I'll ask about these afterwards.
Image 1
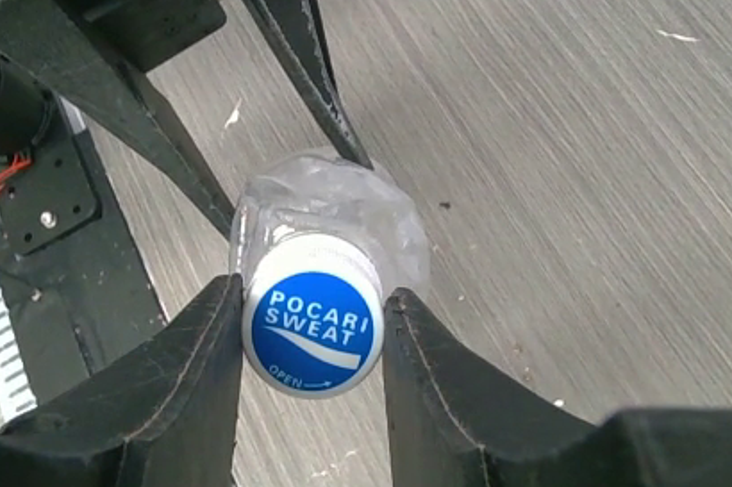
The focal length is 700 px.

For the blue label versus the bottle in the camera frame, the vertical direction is down.
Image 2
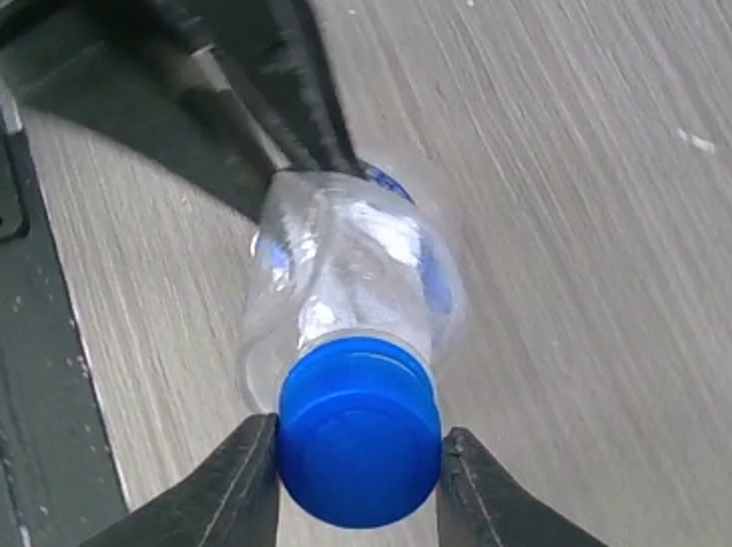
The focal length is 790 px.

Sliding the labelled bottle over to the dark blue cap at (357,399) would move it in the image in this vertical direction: down.
